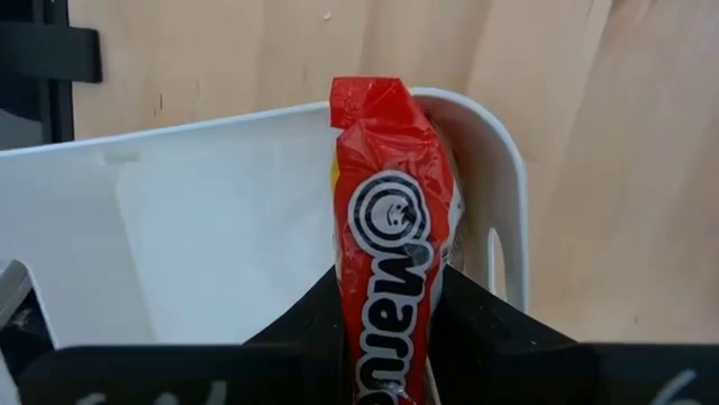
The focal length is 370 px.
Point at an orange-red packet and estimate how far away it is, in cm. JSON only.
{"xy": [387, 214], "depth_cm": 6.4}
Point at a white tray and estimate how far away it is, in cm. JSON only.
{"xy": [225, 225], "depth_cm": 18.3}
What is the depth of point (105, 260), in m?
0.193
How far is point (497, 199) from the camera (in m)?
0.153
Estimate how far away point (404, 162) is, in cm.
6.3
